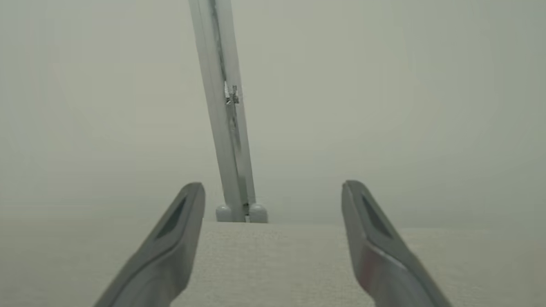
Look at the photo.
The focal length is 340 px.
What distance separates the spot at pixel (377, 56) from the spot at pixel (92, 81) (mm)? 584 millimetres
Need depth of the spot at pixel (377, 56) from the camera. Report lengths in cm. 58.0 centimetres, roughly.
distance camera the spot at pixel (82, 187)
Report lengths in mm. Roughly 844 millimetres.
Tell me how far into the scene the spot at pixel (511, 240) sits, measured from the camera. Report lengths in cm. The camera is 39.2 centimetres from the spot at pixel (511, 240).
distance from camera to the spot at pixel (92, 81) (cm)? The camera is 72.1 centimetres from the spot at pixel (92, 81).
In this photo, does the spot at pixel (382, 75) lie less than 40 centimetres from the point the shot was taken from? No
